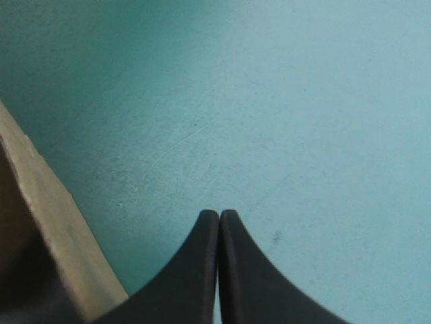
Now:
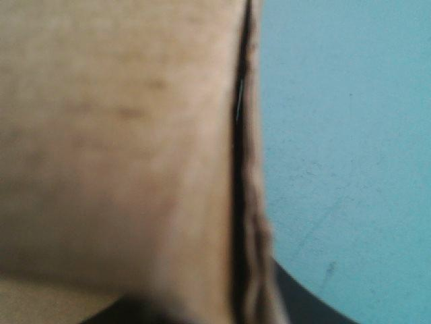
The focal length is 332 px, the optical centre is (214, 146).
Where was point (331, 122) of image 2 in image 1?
[287, 109]
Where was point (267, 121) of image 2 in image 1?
[232, 96]
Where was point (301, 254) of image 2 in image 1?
[250, 220]
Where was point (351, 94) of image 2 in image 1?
[304, 91]
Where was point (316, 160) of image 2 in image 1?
[272, 137]
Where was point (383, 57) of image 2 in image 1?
[331, 69]
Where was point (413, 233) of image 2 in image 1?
[352, 217]
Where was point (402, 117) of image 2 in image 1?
[344, 116]
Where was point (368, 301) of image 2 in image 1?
[309, 276]
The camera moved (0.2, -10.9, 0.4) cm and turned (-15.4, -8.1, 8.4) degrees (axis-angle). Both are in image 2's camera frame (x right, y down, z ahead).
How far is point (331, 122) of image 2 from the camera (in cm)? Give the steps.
In image 1: (287, 109)
Lens distortion: small
Without the rotation = (287, 109) rotated by (15.4, 8.1, -8.4) degrees = (332, -6)
Parallax in y = -6 - 122 = -128 px
Pixels from centre = -6 - 146 = -152 px
Depth = (focal length · move down - pixels from centre · move ahead) / parallax = (332 · (-10.9) - (-152) · 0.4) / (-128) = (-3618.8 - (-60.8)) / (-128) = -3558 / (-128) = 27.8 cm
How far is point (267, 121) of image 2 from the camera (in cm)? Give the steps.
In image 1: (232, 96)
Lens distortion: small
Without the rotation = (232, 96) rotated by (15.4, 8.1, -8.4) degrees = (268, -9)
Parallax in y = -9 - 121 = -130 px
Pixels from centre = -9 - 146 = -155 px
Depth = (focal length · move down - pixels from centre · move ahead) / parallax = (332 · (-10.9) - (-155) · 0.4) / (-130) = (-3618.8 - (-62)) / (-130) = -3556.8 / (-130) = 27.4 cm
